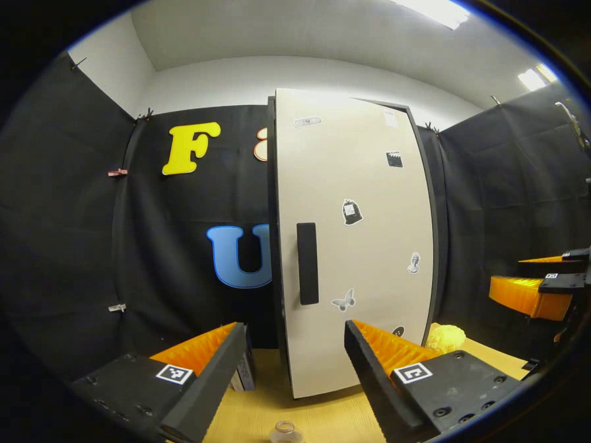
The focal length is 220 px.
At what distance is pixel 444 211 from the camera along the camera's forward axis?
3.375 ft

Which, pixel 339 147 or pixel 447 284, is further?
pixel 447 284

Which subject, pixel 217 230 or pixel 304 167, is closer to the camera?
pixel 304 167

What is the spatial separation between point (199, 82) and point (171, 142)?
1.900 ft

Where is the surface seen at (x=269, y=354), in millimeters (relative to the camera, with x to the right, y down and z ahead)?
(-112, 664, 752)

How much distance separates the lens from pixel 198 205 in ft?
2.79

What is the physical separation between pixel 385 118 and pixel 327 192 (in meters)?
0.31

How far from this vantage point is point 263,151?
0.92 meters

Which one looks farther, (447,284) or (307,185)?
(447,284)

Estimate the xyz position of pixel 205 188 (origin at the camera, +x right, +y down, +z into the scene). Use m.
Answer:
(-0.396, -0.166, 0.863)

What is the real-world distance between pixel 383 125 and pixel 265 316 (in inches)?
35.83

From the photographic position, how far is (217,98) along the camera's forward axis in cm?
97.2

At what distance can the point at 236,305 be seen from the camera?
0.82 m

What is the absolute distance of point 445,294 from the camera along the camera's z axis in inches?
36.27

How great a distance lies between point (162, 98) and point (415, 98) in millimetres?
1716

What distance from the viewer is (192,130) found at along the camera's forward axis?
880mm

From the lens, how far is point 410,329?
0.42 metres
